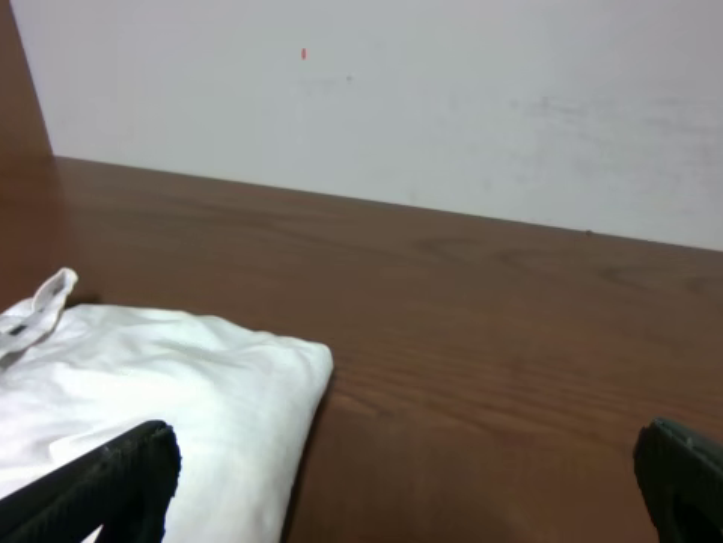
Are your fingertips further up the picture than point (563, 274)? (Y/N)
N.

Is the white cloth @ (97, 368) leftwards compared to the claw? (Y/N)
Y.

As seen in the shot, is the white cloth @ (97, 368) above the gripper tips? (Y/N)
Y.

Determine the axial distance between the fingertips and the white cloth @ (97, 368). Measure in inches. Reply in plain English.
The approach-axis offset between the TCP and the white cloth @ (97, 368) is 6.3 inches.

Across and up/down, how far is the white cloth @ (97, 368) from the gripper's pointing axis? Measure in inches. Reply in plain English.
To center the white cloth @ (97, 368) on the tool axis, the gripper moves 7.3 inches left and 4.1 inches down.

